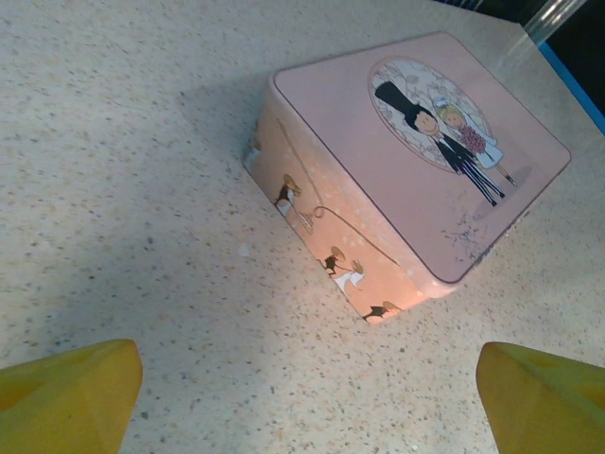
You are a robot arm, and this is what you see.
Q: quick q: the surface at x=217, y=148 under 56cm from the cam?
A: yes
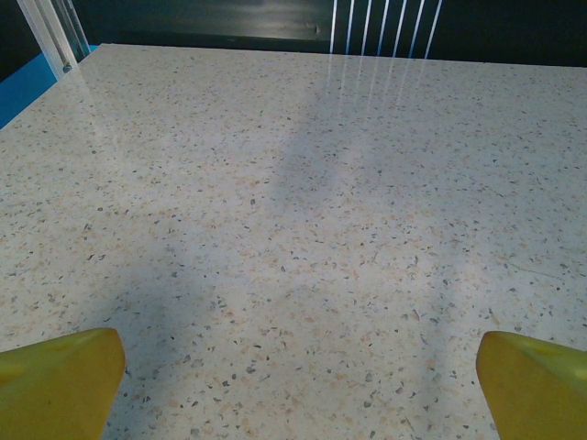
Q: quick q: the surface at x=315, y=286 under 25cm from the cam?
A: yes
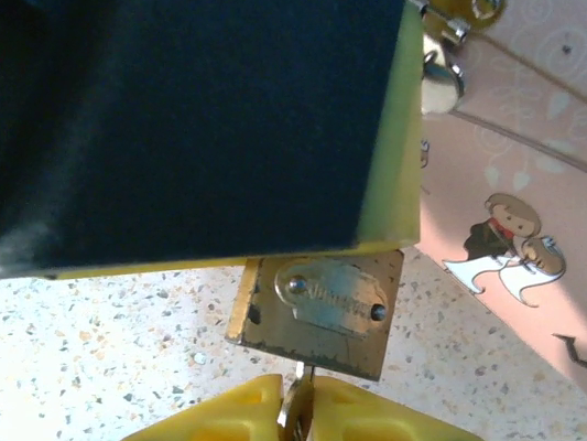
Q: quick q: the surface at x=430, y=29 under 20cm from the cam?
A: yes
